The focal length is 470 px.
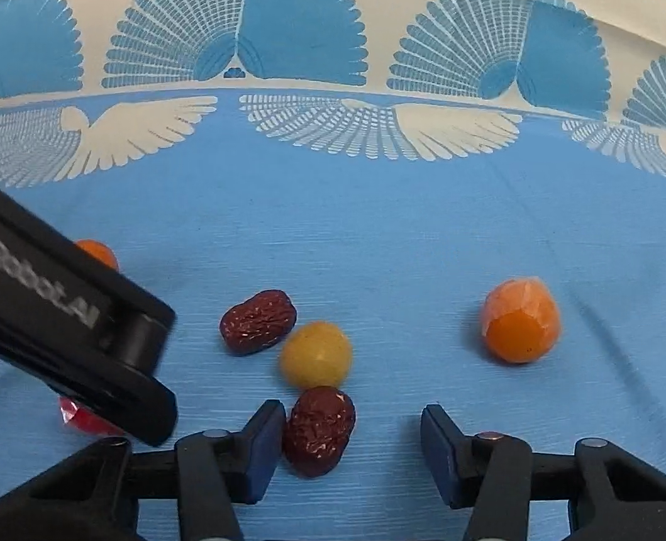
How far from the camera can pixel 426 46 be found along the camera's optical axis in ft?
1.502

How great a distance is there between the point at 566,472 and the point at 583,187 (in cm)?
30.9

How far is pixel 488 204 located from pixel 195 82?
1.085ft

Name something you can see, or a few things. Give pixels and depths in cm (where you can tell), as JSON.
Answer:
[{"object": "dark red wrinkled date", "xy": [321, 428], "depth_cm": 14.4}, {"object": "partly peeled mandarin", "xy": [519, 321], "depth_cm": 17.8}, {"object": "orange fruit", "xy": [94, 252]}, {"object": "red wrapped fruit", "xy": [77, 416]}, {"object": "yellow longan", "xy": [314, 353], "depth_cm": 16.7}]

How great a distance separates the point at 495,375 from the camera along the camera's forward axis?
180 millimetres

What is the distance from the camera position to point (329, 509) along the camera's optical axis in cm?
13.5

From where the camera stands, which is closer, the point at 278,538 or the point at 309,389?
the point at 278,538

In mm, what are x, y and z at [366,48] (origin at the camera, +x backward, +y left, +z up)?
(-457, -33, 234)

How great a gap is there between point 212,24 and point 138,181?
213 mm

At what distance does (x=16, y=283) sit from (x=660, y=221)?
0.377 metres

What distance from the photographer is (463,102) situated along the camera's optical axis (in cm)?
47.8

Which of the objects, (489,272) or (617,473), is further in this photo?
(489,272)

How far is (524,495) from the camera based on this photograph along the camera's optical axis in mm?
69

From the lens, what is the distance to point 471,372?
182 mm

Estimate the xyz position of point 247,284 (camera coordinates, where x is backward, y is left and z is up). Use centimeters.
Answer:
(-23.0, 4.2, -0.7)

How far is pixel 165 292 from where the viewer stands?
0.739ft

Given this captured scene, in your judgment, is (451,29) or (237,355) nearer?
(237,355)

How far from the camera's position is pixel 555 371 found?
0.180 meters
